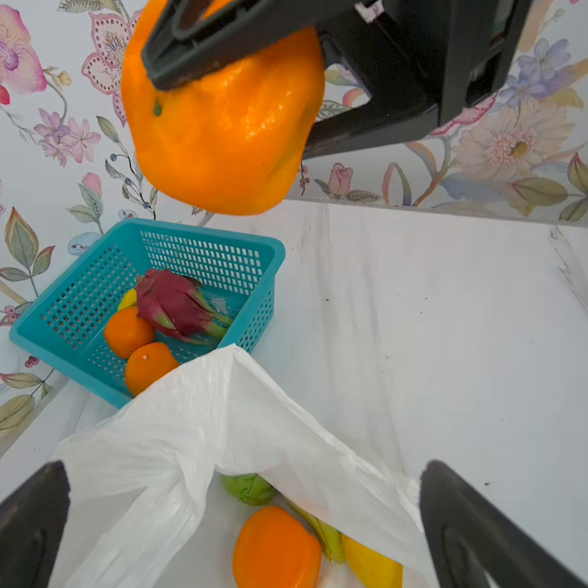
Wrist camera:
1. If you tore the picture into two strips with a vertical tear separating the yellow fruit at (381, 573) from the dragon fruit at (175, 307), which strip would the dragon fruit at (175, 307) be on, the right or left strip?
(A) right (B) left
(B)
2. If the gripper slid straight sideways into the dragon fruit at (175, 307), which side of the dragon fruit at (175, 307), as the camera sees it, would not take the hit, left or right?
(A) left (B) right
(A)
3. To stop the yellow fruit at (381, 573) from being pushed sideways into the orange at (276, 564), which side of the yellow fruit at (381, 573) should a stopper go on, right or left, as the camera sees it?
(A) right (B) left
(B)
